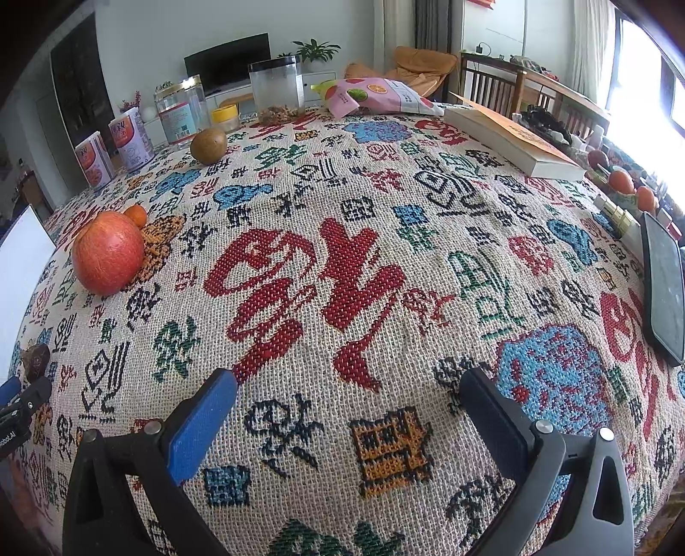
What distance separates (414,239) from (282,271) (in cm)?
8.7

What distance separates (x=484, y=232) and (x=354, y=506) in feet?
0.617

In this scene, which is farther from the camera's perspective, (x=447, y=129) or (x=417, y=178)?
(x=447, y=129)

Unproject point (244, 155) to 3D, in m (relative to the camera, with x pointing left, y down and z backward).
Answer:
(0.127, -0.172, -0.278)

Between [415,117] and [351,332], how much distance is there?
0.399m

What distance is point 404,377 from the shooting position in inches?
4.44

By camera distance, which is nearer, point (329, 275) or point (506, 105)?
point (329, 275)

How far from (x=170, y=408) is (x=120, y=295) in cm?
11.5

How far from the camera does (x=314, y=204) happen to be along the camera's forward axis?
18.7 centimetres

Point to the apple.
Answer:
(107, 252)

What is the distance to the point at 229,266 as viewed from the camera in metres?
0.162

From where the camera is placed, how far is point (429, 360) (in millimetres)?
116

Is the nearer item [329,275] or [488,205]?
[329,275]

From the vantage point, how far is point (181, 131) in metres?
0.319

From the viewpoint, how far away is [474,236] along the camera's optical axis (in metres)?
0.169

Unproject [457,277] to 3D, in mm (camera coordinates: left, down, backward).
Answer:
(-66, -10, -148)

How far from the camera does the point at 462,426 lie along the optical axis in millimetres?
97

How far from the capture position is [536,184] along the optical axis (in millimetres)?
224
